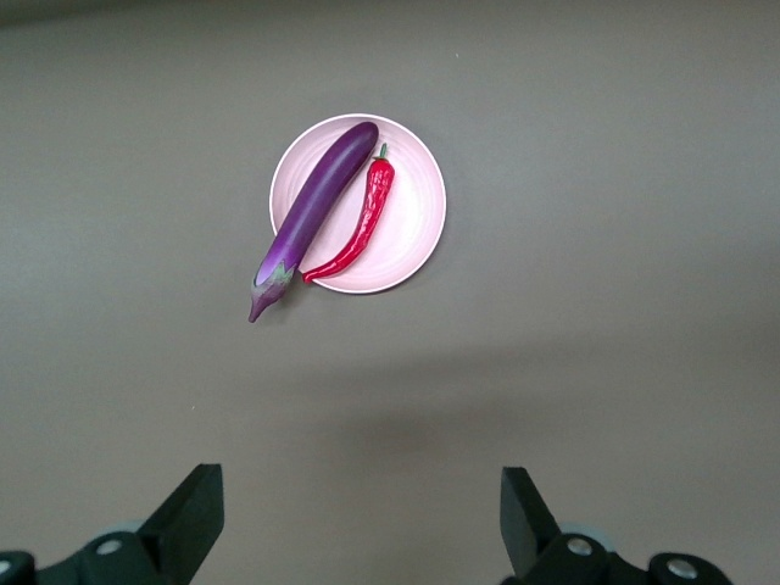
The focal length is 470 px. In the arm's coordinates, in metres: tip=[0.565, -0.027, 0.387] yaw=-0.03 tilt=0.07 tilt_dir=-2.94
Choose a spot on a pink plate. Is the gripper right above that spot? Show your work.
Pink plate: at (414, 219)
Going straight down, the gripper lands at: (408, 316)
Offset right in the picture ≈ 0.009 m
Offset up in the picture ≈ 0.110 m
Picture right, in the arm's axes = (cos(yaw), sin(yaw)) = (cos(-0.03), sin(-0.03)) = (1.000, -0.030)
Picture up, in the arm's axes = (-sin(yaw), cos(yaw)) = (0.030, 1.000)
Move = offset right × picture right + offset up × picture up = 0.009 × (1.000, -0.030) + 0.110 × (0.030, 1.000) = (0.012, 0.110) m
New position = tip + move = (0.565, -0.027) + (0.012, 0.110) = (0.577, 0.083) m
Length of the move = √(0.012² + 0.110²) = 0.111 m
Lined up (within 0.02 m)? 0.111 ≥ 0.02, so no
